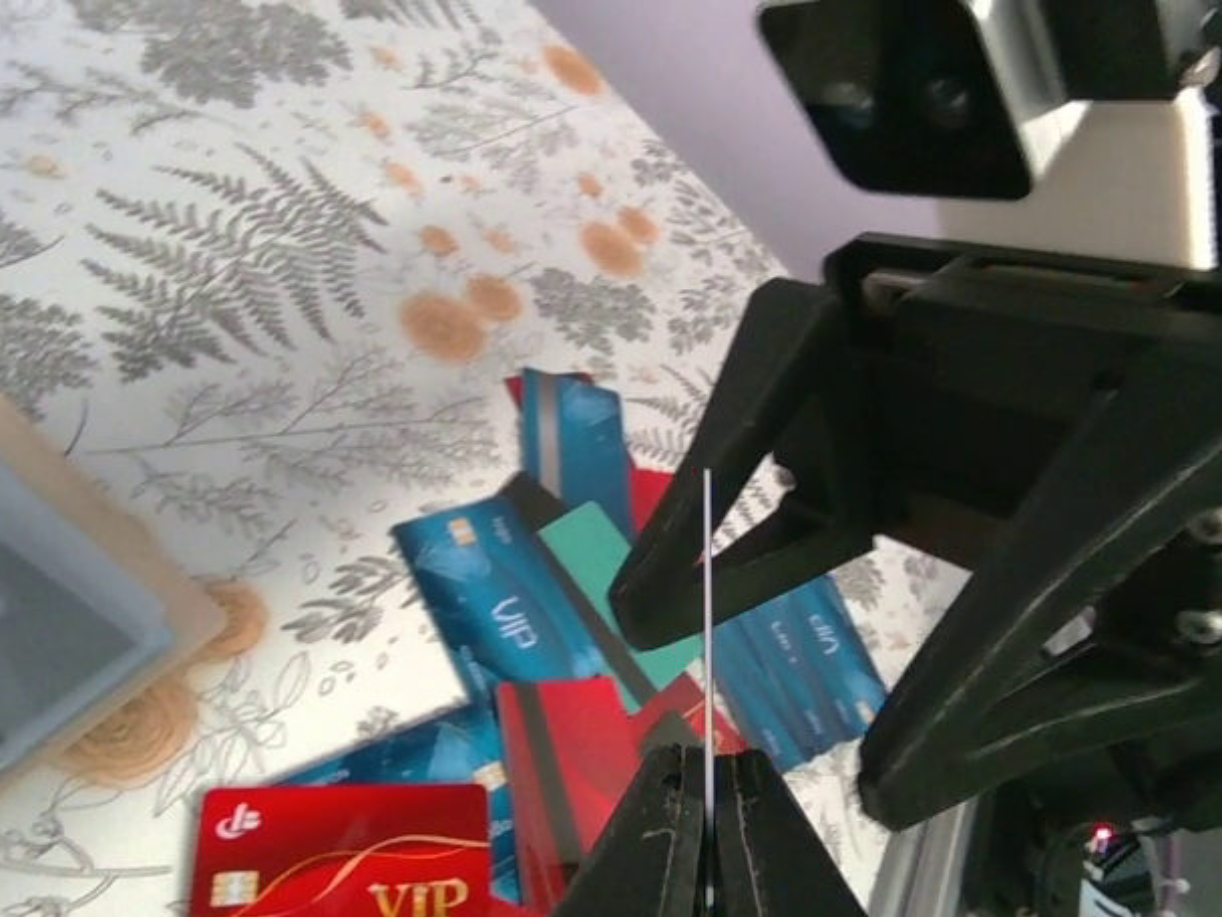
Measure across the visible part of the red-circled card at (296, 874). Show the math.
True size ≈ 8.5 cm
Edges: (193, 874), (489, 874)
Apparent size = 489 − 193 = 296 px
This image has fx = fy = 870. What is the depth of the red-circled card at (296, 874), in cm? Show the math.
Depth = focal length × true size ÷ apparent size = 870 × 8.5 ÷ 296 = 25.0 cm
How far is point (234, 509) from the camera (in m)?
0.304
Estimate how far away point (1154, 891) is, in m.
0.489
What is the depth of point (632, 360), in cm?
47.7
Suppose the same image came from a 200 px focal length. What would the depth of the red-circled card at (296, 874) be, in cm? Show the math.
Depth = focal length × true size ÷ apparent size = 200 × 8.5 ÷ 296 = 5.7 cm
